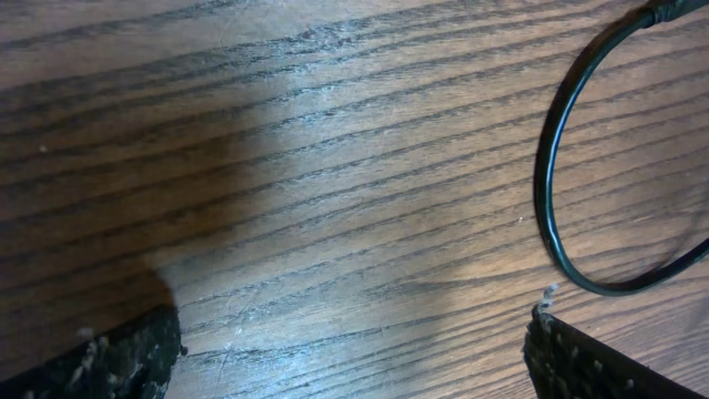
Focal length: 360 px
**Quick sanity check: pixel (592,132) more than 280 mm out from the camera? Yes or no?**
No

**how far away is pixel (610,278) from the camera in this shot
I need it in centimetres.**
About 16 cm

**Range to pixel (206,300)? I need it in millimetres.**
About 99 mm

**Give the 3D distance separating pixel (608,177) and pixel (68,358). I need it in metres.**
About 0.17 m

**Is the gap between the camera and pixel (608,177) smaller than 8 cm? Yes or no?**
No

